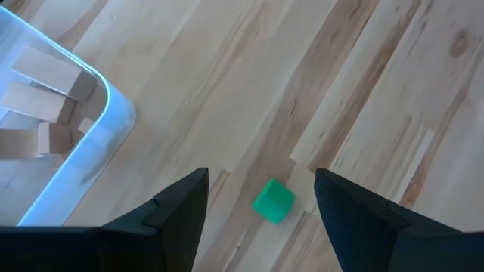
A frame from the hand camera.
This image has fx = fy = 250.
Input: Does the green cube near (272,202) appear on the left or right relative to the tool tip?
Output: Right.
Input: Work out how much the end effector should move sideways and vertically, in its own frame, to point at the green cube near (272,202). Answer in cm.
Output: Right by 1.9 cm; down by 9.1 cm.
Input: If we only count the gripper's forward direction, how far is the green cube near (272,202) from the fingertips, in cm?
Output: Approx. 11.7 cm.
